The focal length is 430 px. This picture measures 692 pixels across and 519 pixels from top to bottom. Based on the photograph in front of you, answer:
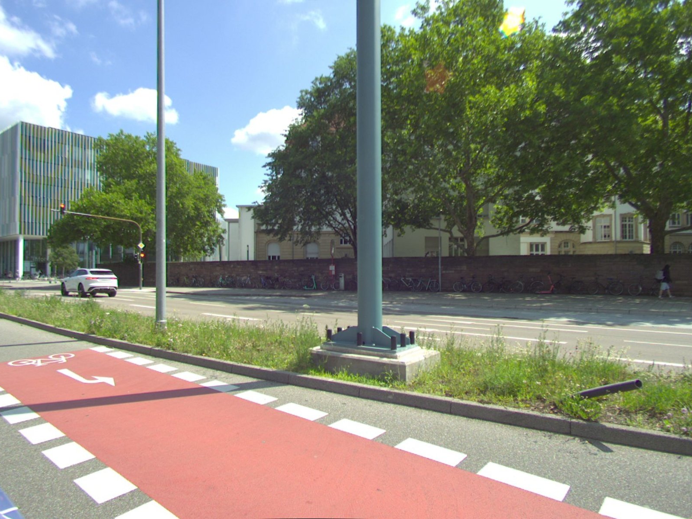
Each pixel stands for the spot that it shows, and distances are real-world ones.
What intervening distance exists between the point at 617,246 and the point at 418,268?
3207cm

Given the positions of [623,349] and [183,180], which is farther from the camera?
[183,180]

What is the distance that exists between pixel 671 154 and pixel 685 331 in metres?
12.7

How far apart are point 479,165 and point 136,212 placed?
2878 centimetres

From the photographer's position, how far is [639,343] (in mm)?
9820

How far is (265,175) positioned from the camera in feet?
102

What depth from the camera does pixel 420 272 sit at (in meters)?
28.5

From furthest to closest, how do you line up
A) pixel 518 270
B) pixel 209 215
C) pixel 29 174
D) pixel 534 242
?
pixel 29 174 > pixel 534 242 > pixel 209 215 > pixel 518 270

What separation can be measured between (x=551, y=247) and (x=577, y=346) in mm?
48055

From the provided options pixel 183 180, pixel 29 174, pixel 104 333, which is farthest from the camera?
pixel 29 174

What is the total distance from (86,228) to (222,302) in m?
23.1

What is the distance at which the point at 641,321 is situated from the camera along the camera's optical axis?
48.7 ft

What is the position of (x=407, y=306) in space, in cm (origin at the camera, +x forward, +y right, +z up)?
(2134, 296, -224)

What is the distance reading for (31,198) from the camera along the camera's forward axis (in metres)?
75.1

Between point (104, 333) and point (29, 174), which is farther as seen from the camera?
point (29, 174)

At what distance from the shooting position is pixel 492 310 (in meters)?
19.0

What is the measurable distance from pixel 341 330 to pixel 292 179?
17822 mm

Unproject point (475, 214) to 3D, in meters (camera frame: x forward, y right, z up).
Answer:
(27.47, 7.99, 2.73)

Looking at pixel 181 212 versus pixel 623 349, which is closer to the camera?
pixel 623 349

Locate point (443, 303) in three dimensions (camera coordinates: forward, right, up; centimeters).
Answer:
(2112, 467, -206)

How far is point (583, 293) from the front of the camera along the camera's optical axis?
24480 mm

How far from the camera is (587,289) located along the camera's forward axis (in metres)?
24.5

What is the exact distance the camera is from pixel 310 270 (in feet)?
106
